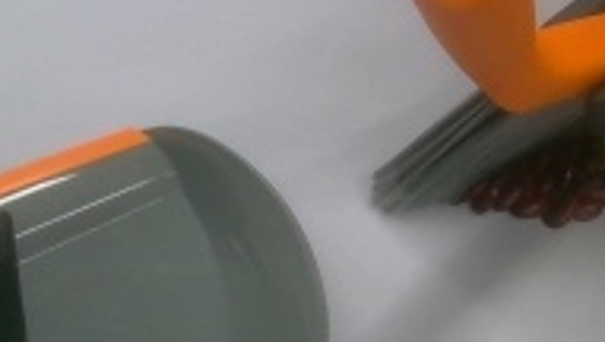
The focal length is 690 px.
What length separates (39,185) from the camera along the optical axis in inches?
8.96

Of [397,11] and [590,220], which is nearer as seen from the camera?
[590,220]

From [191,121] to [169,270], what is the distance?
0.264 ft

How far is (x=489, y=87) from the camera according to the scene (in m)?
0.202

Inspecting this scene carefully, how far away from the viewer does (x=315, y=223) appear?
0.242 m

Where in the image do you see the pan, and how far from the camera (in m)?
[109,292], 0.202 m

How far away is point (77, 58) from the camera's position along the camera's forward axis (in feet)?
0.972

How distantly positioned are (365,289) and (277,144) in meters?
0.076

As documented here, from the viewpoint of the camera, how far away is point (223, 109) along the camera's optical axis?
28.5 cm

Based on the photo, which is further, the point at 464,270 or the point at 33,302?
the point at 464,270

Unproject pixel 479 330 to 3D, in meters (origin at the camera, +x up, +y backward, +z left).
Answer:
(-0.050, -0.217, -0.055)

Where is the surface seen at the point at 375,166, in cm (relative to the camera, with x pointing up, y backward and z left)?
(0.2, -27.1, -2.8)

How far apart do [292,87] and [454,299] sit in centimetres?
12.4

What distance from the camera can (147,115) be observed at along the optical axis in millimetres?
272

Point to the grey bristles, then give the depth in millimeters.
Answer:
(473, 140), 244 millimeters

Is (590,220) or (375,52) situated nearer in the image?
(590,220)

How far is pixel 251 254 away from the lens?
0.209 metres

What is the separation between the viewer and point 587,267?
0.247 meters

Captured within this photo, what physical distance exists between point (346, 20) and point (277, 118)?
100mm
